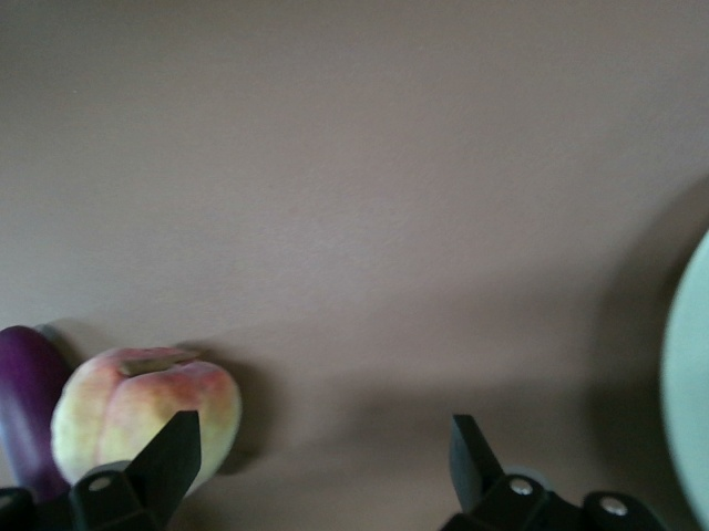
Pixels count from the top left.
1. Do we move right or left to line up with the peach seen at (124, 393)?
Left.
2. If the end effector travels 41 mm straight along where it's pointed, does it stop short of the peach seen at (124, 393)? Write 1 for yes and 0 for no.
0
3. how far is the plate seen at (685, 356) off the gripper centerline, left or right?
Right by 5.4 in.
